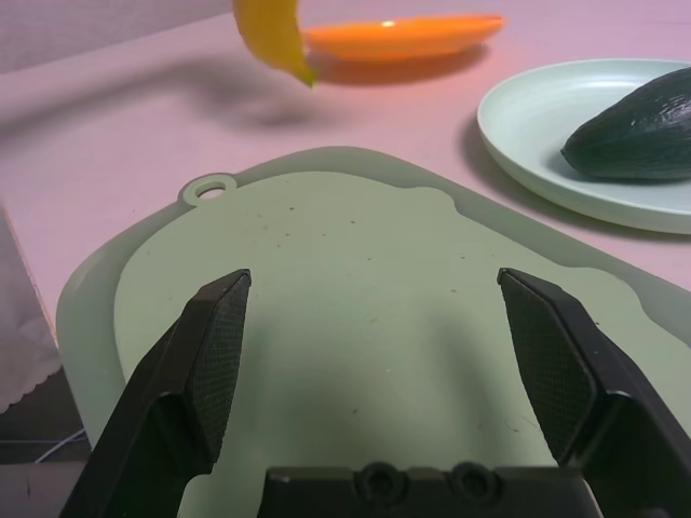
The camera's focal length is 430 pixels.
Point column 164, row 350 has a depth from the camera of 8.9cm.
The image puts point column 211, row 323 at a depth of 9.7cm.
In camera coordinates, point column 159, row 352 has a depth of 8.9cm.
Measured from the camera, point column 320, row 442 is 14.3cm away.
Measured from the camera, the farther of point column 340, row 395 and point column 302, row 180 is point column 302, row 180.
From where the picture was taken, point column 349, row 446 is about 14.1cm away.
